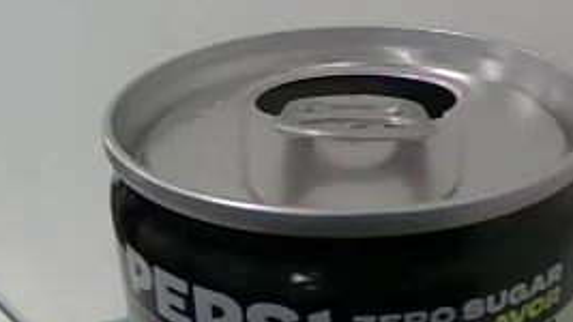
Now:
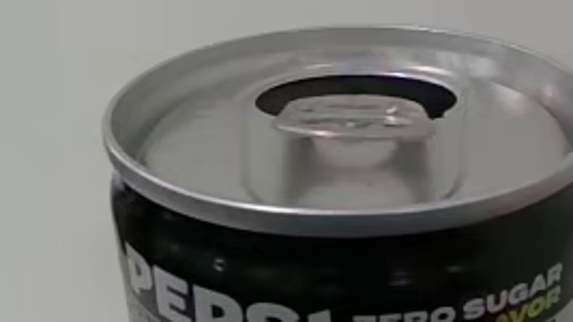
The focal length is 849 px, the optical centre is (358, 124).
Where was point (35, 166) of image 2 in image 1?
[32, 114]
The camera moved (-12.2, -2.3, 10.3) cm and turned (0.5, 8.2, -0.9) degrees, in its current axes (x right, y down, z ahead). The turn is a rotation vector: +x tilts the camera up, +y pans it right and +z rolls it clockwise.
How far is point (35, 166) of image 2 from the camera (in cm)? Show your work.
In image 1: (32, 114)
Lens distortion: small
With the camera's turn undone = (32, 114) rotated by (-0.5, -8.2, 0.9) degrees = (-116, 115)
Shift in x = -116 - 35 = -151 px
Pixels from centre = -116 - 358 = -474 px
Depth = (focal length × move right - pixels from centre × move ahead) / shift = (849 × (-12.2) - (-474) × 10.3) / (-151) = (-10357.8 - (-4882.2)) / (-151) = -5475.6 / (-151) = 36.3 cm
